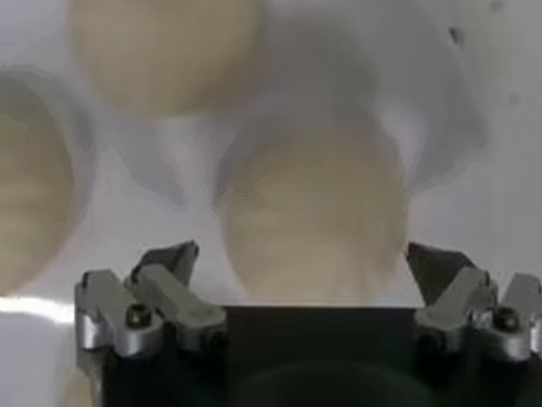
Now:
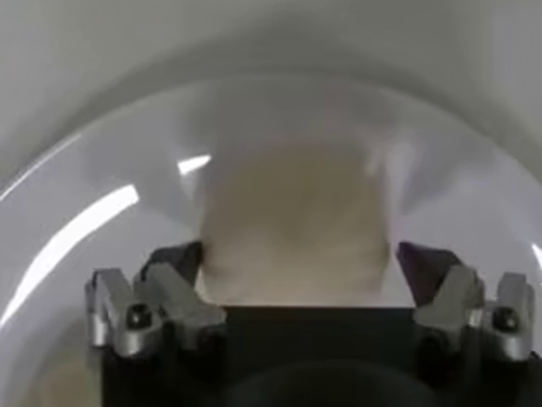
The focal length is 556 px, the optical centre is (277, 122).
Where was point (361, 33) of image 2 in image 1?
out of view
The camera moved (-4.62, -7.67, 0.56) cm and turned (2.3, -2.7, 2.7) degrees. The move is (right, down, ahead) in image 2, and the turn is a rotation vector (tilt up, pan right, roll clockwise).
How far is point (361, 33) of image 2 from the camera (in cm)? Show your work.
Same point in image 1: out of view, so can't triangulate
Depth ≈ 26.2 cm
